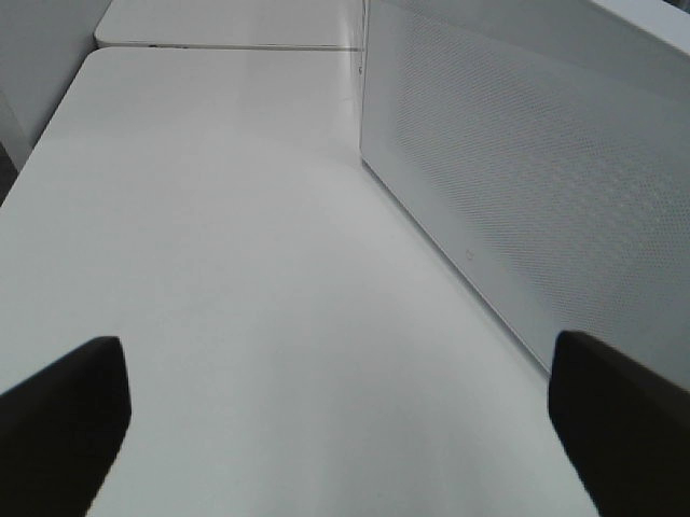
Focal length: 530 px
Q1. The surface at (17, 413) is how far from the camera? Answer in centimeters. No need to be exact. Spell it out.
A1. eight centimetres

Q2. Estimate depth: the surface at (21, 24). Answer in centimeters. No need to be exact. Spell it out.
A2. fifty-five centimetres

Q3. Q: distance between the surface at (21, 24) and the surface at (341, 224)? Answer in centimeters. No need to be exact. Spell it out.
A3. thirty-nine centimetres

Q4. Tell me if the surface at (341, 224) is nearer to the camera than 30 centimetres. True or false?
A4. false

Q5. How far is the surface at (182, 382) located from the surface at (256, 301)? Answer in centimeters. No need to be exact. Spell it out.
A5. eight centimetres

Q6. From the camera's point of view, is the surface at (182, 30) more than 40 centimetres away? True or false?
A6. true

